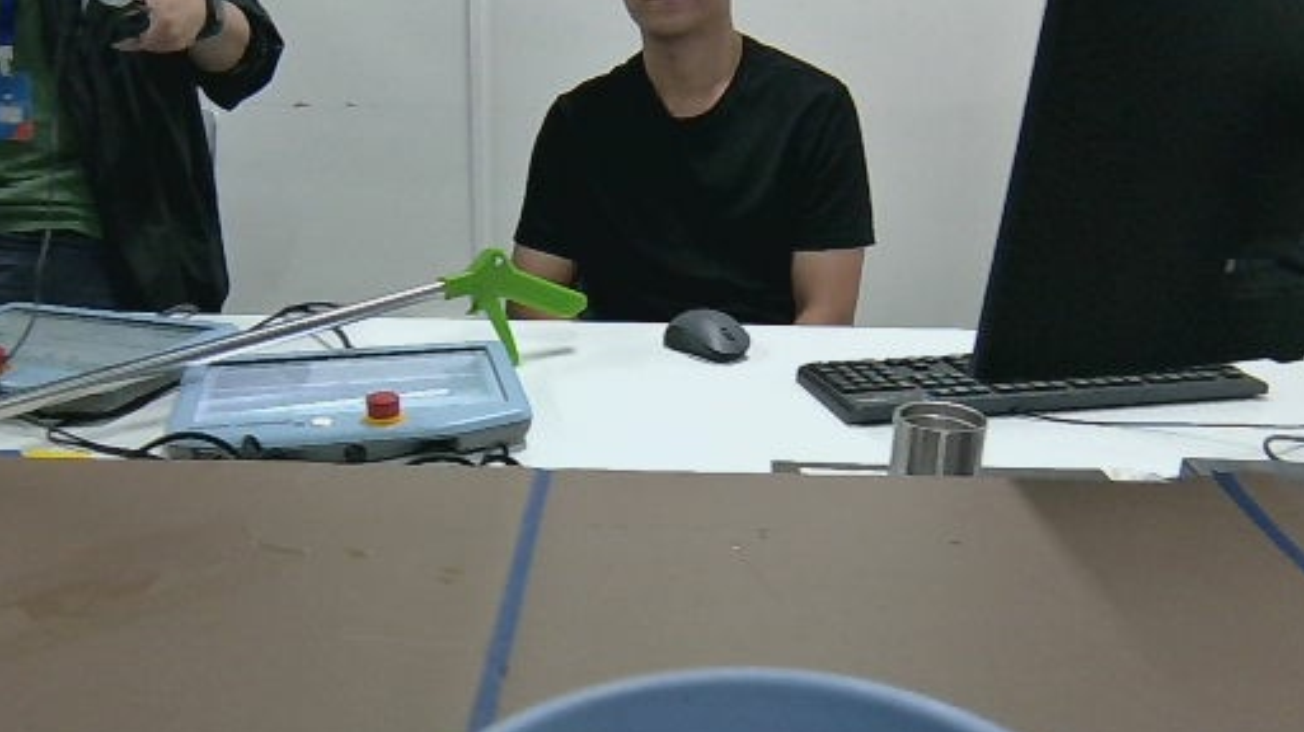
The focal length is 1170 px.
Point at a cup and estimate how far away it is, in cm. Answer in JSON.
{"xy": [936, 433], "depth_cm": 72.1}
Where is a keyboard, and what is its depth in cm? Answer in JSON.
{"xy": [862, 392], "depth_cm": 109.6}
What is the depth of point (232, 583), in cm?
55.8
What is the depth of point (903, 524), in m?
0.631
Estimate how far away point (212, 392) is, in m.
1.027
